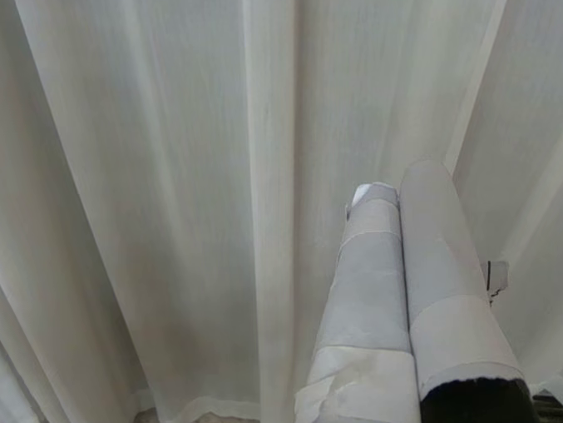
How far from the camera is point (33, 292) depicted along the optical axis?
0.689 m

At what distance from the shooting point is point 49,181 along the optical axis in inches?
25.62

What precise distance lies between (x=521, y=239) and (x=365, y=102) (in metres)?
0.343

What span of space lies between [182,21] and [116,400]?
699 mm

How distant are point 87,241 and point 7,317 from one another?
13.0cm

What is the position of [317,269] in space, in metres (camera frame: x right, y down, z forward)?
(0.049, 0.077, 0.711)

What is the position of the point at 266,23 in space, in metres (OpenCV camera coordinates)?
(-0.010, -0.146, 0.429)

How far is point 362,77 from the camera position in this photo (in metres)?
0.495

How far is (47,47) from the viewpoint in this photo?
0.528 metres

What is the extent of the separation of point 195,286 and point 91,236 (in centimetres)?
14.7

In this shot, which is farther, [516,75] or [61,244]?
[61,244]

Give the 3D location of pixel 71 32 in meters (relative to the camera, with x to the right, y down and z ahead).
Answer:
(-0.184, -0.159, 0.511)

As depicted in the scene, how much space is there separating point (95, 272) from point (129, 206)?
16.3cm

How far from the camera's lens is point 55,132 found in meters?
0.623

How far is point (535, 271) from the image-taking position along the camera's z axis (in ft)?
2.527

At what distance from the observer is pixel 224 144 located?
21.70 inches

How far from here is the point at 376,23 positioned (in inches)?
17.84

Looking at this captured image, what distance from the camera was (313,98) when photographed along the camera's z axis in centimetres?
52.6

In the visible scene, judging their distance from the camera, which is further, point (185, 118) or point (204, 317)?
point (204, 317)

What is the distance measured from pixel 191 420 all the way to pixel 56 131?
0.678 metres
